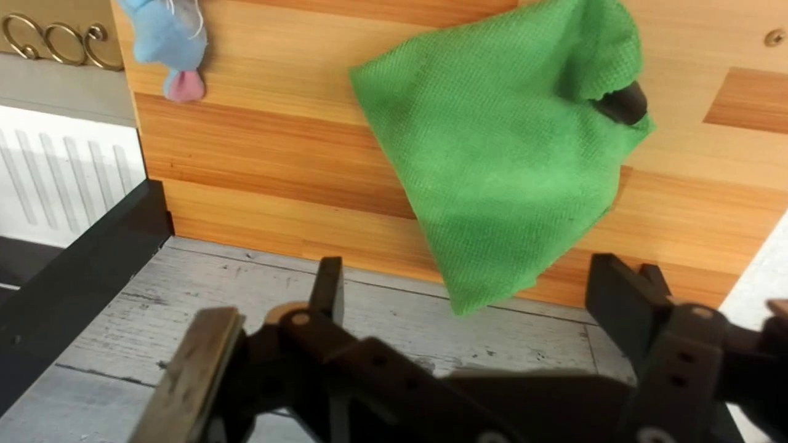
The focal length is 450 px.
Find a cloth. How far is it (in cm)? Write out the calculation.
Position in the image: (492, 141)
Opposite edges: (405, 192), (639, 86)
Apparent size = √((639 - 405)² + (192 - 86)²) = 257 px
True size ≈ 12.6 cm
Distance = focal length · true size / apparent size = 450 · 12.6 / 257 = 22.1 cm
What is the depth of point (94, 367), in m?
0.245
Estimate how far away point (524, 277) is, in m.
0.261
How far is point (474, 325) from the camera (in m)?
0.291
